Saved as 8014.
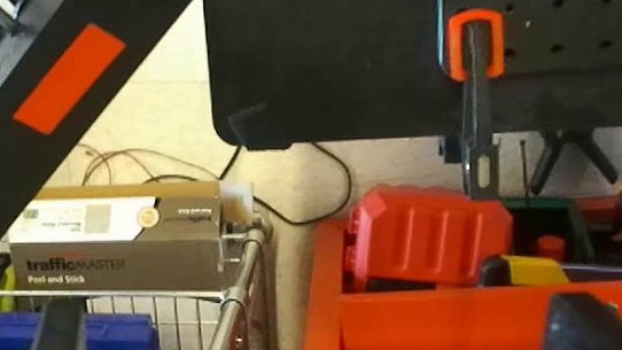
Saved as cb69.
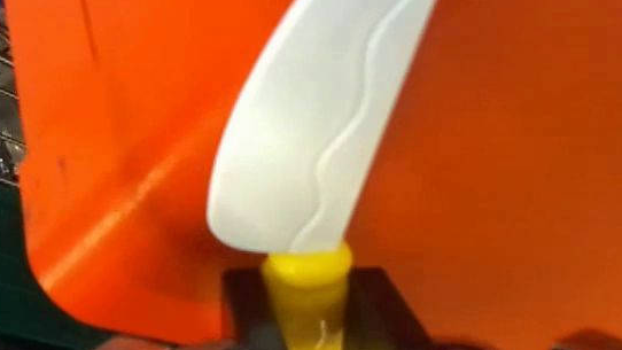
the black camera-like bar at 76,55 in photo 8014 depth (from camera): 0.27 m
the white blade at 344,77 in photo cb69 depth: 0.14 m
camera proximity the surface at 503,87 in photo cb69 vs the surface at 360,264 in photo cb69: the surface at 503,87 in photo cb69
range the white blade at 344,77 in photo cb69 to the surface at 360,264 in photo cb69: 0.06 m
